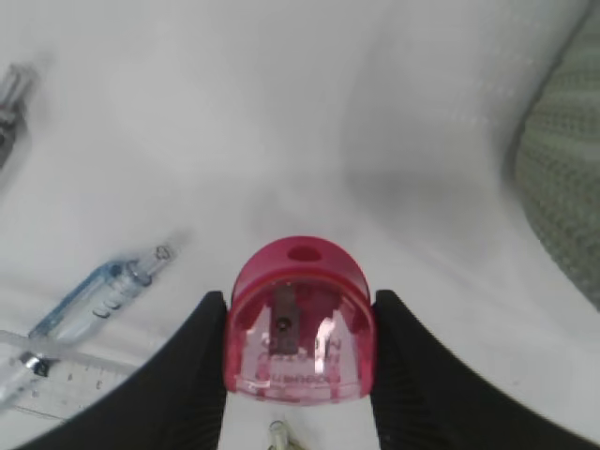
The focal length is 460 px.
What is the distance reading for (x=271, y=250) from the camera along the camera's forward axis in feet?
0.36

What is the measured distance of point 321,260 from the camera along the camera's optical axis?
0.346ft

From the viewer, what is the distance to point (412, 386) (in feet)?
0.25

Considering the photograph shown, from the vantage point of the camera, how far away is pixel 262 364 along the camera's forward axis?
100 millimetres

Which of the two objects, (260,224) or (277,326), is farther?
(260,224)

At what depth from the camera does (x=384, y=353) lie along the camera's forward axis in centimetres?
9.7

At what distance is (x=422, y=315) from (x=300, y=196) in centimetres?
6.3

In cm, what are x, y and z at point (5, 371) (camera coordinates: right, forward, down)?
(-10.5, 16.4, 5.8)

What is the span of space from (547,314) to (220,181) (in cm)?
12.6

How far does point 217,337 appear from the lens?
95 millimetres

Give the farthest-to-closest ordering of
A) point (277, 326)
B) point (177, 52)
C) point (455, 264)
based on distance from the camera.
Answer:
point (455, 264) → point (177, 52) → point (277, 326)

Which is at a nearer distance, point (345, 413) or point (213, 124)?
point (213, 124)

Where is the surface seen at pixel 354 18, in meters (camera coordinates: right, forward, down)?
(0.016, 0.139, -0.057)

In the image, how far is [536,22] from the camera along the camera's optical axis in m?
0.14

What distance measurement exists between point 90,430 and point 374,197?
11.2cm

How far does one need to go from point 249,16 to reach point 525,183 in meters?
0.10

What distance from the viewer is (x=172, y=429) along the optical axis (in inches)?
2.55

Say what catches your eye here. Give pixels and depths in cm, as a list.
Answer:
- pink sharpener [300,324]: 10.0 cm
